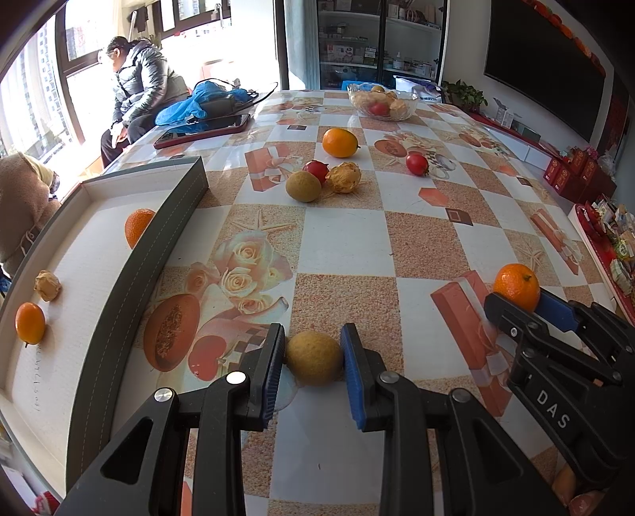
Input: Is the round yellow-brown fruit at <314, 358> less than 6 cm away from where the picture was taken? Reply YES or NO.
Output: NO
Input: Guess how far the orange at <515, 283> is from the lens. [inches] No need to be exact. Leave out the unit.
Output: 4
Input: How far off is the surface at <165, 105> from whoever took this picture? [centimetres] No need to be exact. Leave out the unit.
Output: 93
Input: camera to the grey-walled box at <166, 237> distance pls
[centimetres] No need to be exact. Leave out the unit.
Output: 16
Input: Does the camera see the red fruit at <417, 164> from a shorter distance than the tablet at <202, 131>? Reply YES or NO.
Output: YES
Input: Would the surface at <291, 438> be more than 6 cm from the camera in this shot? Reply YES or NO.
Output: YES
